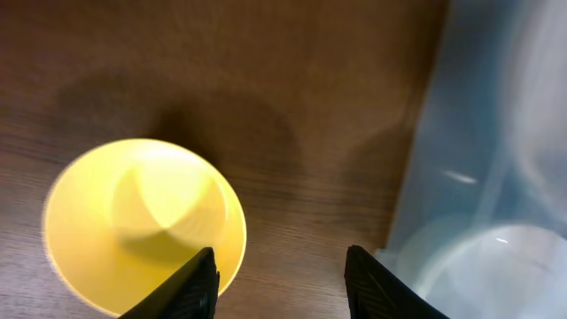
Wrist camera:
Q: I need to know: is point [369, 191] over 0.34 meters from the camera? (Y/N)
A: N.
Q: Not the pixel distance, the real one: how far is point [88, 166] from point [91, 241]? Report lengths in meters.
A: 0.059
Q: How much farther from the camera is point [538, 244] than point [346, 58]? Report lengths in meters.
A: 0.034
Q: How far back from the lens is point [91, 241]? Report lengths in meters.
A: 0.198
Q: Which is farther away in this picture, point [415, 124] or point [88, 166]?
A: point [415, 124]
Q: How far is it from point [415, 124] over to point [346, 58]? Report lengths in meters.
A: 0.073
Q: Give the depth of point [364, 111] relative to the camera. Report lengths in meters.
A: 0.217
